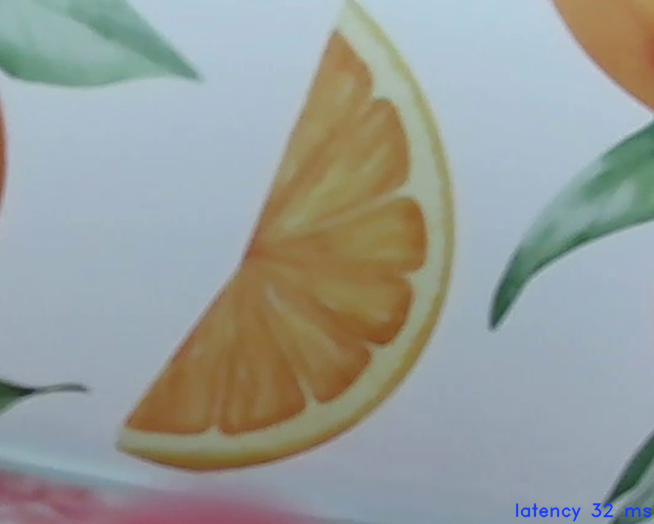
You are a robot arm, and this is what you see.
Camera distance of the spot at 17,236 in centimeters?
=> 54.4 cm
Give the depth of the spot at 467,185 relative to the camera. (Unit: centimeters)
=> 47.9 cm
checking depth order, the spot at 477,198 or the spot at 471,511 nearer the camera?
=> the spot at 477,198
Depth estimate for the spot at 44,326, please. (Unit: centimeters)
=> 57.1 cm
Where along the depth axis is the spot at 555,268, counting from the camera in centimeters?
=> 48.9 cm
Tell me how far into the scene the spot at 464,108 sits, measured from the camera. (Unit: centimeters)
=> 46.1 cm
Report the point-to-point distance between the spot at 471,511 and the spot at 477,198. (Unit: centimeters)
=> 23.5 cm
